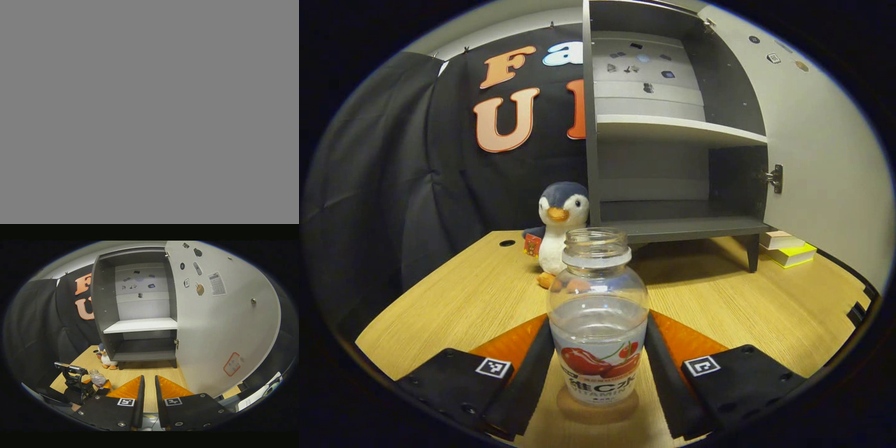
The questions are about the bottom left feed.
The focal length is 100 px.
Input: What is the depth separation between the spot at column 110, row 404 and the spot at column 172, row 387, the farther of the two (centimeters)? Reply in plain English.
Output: Roughly 4.2 cm.
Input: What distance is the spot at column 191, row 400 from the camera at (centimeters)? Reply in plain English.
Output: Maybe 5.9 cm.
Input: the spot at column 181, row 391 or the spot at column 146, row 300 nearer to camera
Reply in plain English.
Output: It's the spot at column 181, row 391.
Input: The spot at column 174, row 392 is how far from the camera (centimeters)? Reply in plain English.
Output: 8.8 cm from the camera.
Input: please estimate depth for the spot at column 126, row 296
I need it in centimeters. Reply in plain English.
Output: 54.7 cm or so.
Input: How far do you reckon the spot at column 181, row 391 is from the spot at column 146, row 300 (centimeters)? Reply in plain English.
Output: They're about 57.5 cm apart.
